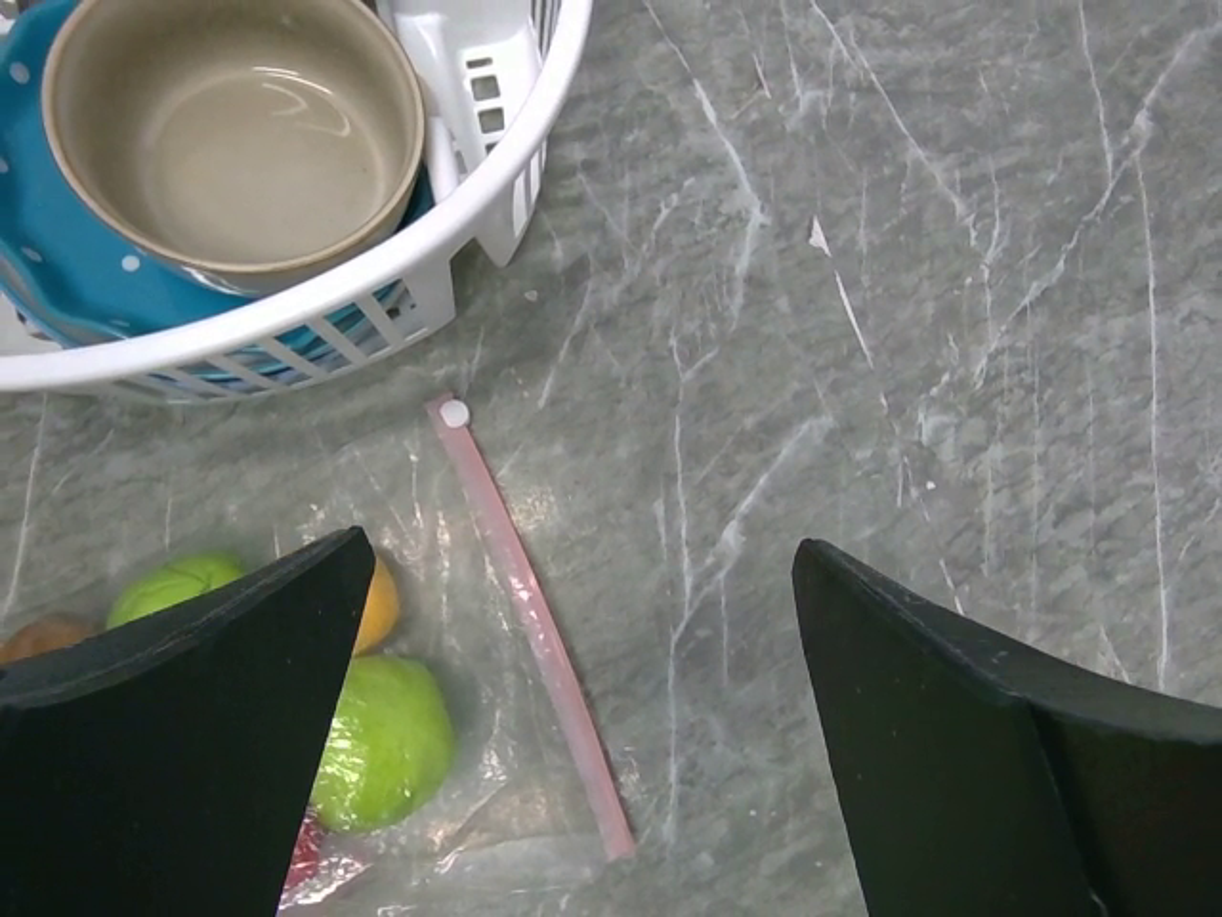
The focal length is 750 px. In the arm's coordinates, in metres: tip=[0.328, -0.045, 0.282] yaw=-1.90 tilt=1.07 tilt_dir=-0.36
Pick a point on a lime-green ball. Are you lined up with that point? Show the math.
Lime-green ball: at (388, 755)
Spot straight below the gripper: (571, 588)
Error right in the picture ≈ -0.079 m
Error up in the picture ≈ -0.077 m
Picture right, in the arm's axes = (cos(yaw), sin(yaw)) = (cos(-1.90), sin(-1.90)) = (-0.323, -0.946)
Picture up, in the arm's axes = (-sin(yaw), cos(yaw)) = (0.946, -0.323)
Move = error right × picture right + error up × picture up = -0.079 × (-0.323, -0.946) + (-0.077) × (0.946, -0.323) = (-0.047, 0.100) m
Target = tip + move = (0.328, -0.045) + (-0.047, 0.100) = (0.281, 0.055) m
Distance to move = √((-0.047)² + 0.100²) = 0.110 m
Lined up (within 0.02 m)? 0.110 ≥ 0.02, so no
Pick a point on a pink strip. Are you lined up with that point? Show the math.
Pink strip: at (499, 530)
Spot straight below the gripper: (571, 588)
Error right in the picture ≈ -0.041 m
Error up in the picture ≈ 0.030 m
Picture right, in the arm's axes = (cos(yaw), sin(yaw)) = (cos(-1.90), sin(-1.90)) = (-0.323, -0.946)
Picture up, in the arm's axes = (-sin(yaw), cos(yaw)) = (0.946, -0.323)
Move = error right × picture right + error up × picture up = -0.041 × (-0.323, -0.946) + 0.030 × (0.946, -0.323) = (0.042, 0.029) m
Target = tip + move = (0.328, -0.045) + (0.042, 0.029) = (0.370, -0.016) m
Distance to move = √(0.042² + 0.029²) = 0.051 m
Lined up (within 0.02 m)? 0.051 ≥ 0.02, so no
